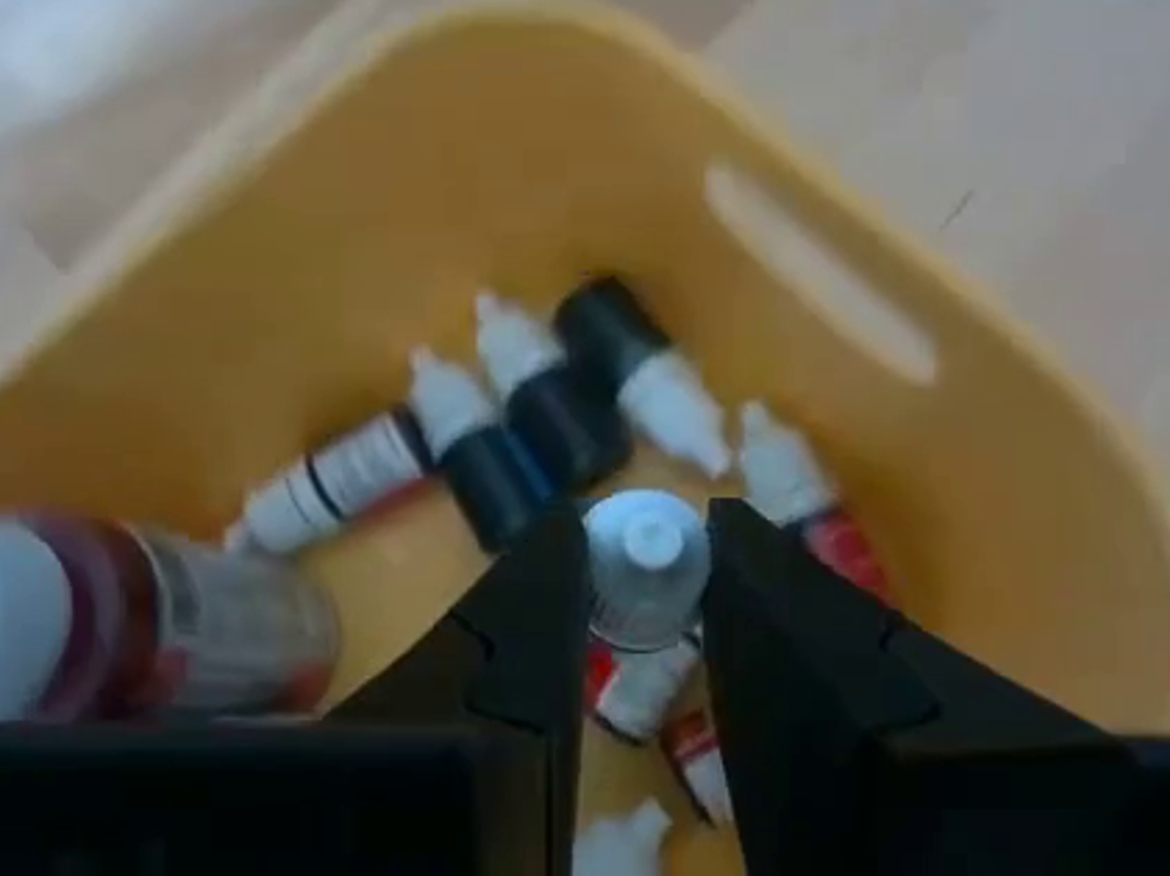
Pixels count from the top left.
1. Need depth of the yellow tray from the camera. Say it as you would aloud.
seventeen centimetres
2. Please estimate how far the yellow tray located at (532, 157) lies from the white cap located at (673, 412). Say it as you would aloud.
six centimetres
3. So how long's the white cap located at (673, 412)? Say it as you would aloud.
three centimetres
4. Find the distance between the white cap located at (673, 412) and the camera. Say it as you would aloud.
eighteen centimetres
